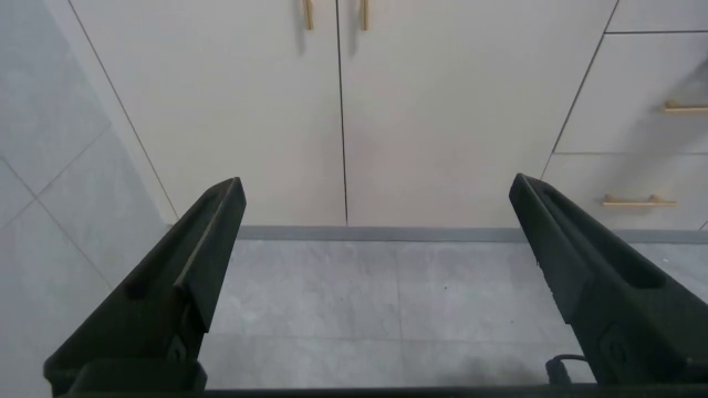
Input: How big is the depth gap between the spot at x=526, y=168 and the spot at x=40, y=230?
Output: 235 millimeters
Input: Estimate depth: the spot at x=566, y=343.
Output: 798 millimeters
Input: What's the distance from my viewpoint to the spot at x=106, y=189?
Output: 658 millimeters
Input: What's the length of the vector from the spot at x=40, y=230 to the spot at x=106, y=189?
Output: 156 millimeters
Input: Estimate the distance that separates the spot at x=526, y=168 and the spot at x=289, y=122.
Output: 497 millimeters
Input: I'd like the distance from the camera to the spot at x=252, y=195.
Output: 814 millimeters
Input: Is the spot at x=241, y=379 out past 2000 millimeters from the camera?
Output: no
